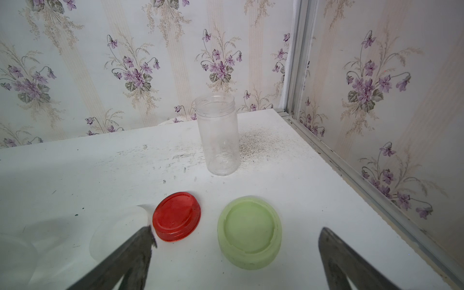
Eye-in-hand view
In this image, the green lid at (249,224) sits on the gripper's right.
The distance separating the red lid at (177,213) from the fingertips is 6 inches.
